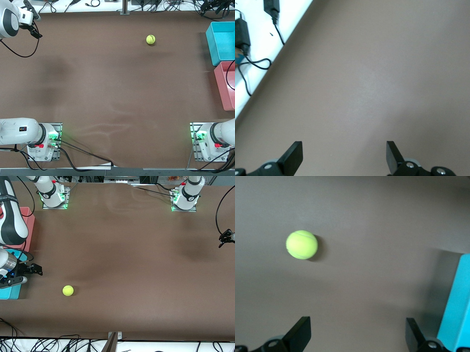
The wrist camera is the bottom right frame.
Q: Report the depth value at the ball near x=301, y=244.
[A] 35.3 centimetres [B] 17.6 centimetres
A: [A] 35.3 centimetres
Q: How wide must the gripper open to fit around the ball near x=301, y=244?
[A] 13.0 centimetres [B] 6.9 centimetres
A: [B] 6.9 centimetres
